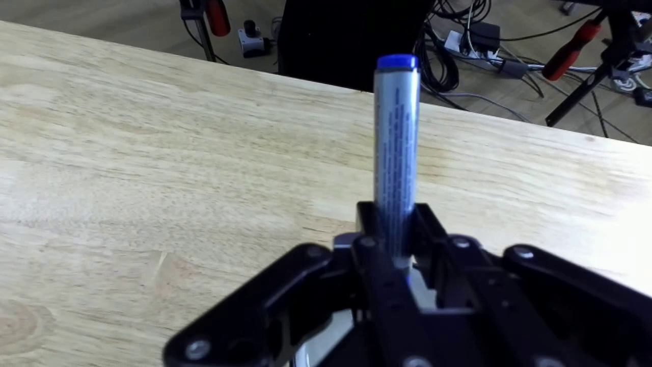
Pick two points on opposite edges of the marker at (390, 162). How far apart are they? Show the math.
True span ≈ 1.7 cm
Edge pixels: (374, 162), (415, 162)
Apparent span = 415 - 374 = 41 px
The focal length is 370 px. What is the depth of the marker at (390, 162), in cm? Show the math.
Depth = focal length × true span / apparent span = 370 × 1.7 / 41 = 15.3 cm
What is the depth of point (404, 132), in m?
0.150
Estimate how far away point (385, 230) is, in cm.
16.2
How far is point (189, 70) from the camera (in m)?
0.357
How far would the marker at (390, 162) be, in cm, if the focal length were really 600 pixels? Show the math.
Depth = focal length × true span / apparent span = 600 × 1.7 / 41 = 24.9 cm
